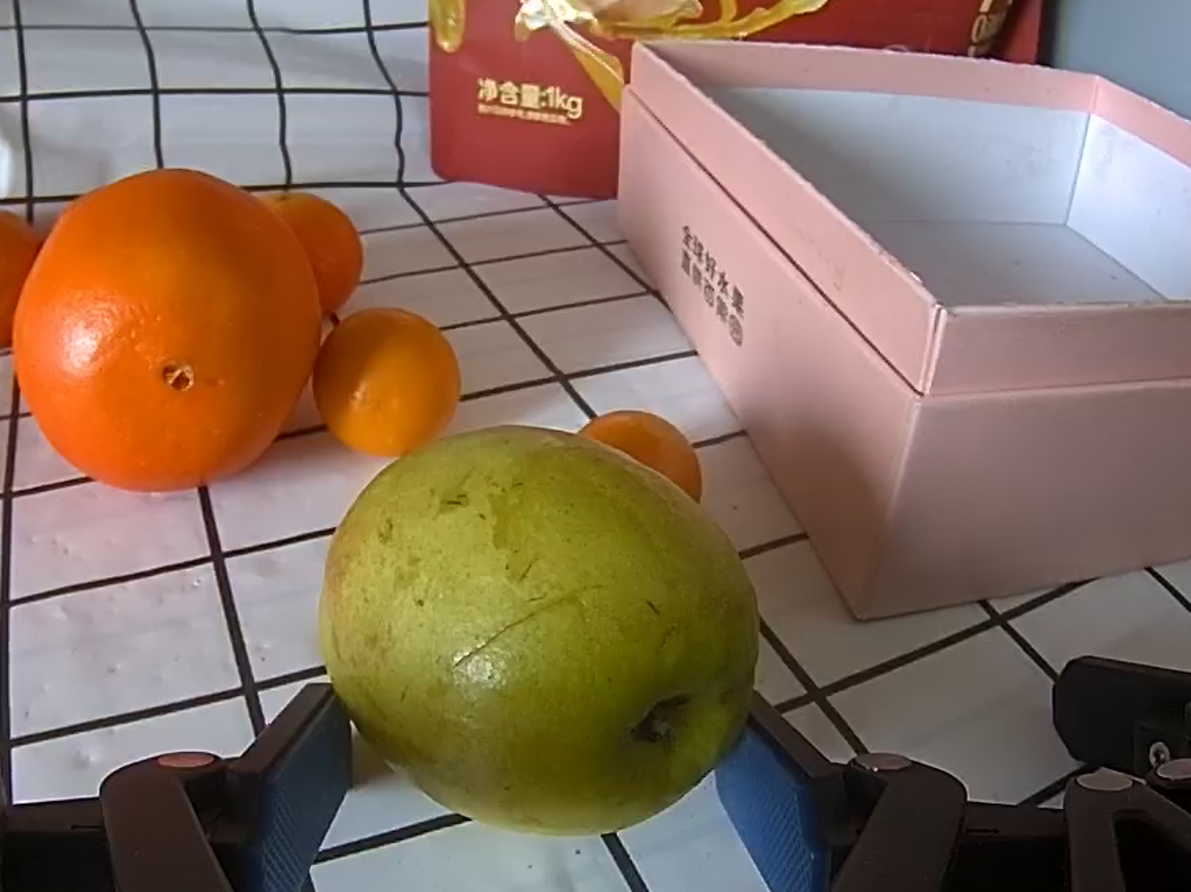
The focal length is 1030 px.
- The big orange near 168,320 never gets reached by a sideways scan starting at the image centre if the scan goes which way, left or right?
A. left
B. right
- B
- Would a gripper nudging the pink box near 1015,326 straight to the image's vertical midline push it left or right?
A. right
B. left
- B
